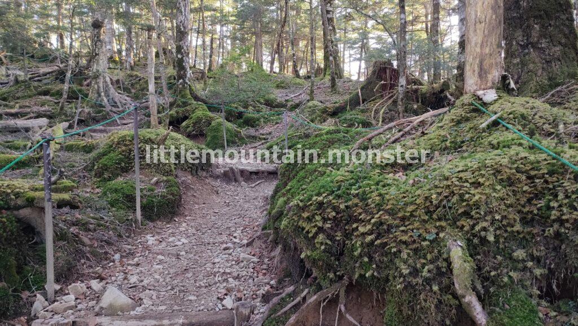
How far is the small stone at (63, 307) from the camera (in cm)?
332.8
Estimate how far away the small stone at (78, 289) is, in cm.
359.2
